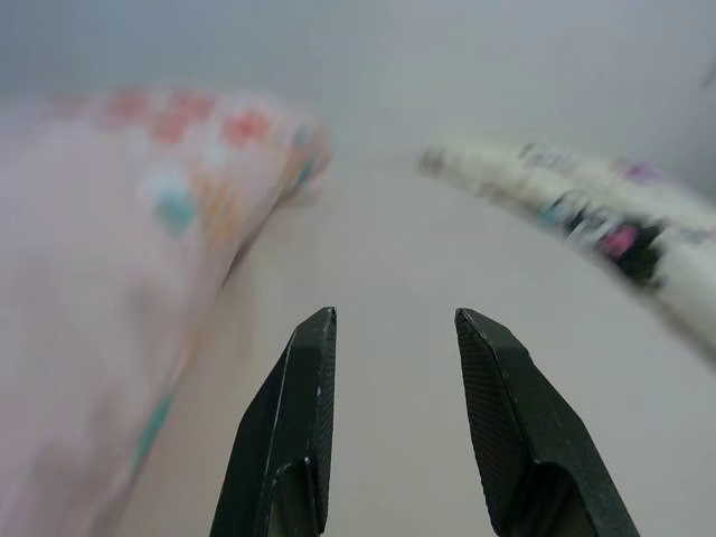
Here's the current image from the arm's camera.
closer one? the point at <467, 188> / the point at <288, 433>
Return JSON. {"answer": "point at <288, 433>"}
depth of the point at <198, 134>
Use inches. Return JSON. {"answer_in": 14.2}
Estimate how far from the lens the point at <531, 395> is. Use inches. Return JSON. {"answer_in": 3.0}
